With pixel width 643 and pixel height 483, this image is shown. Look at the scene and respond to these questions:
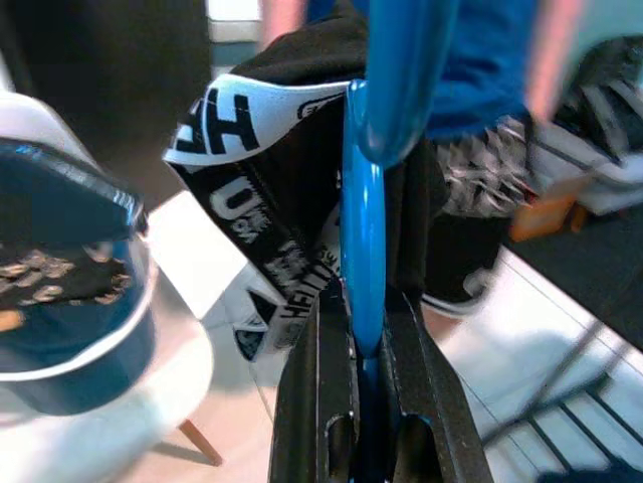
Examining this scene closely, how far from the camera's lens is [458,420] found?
6.5 centimetres

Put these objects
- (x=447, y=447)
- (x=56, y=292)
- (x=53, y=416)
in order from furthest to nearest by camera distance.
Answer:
(x=53, y=416)
(x=56, y=292)
(x=447, y=447)

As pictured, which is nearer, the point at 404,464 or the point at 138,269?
the point at 404,464

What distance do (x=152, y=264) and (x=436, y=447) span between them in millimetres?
644

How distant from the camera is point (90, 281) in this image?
18.46 inches

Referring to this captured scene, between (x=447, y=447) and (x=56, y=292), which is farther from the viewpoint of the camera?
(x=56, y=292)

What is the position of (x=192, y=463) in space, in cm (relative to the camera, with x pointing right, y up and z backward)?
(-28.7, -50.7, -88.8)

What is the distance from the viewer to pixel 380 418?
73 mm

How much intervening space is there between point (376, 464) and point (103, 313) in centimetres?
55.9

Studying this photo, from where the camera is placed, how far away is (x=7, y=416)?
613 mm

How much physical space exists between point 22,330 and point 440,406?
0.562m

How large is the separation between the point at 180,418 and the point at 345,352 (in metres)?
0.683

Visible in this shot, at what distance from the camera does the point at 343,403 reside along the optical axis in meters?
0.065

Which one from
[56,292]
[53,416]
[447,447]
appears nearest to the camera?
[447,447]

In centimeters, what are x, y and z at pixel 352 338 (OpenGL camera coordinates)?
(0.6, -2.0, -7.6)

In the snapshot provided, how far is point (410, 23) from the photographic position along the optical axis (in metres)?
0.054

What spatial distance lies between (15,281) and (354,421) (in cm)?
51.4

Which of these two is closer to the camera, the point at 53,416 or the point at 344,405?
the point at 344,405

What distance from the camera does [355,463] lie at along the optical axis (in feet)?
0.229

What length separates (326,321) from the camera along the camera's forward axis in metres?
0.080

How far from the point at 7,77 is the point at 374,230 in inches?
42.69

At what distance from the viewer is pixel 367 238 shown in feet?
0.265

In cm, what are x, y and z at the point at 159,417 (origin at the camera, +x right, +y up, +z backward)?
(-26.0, -29.1, -64.1)
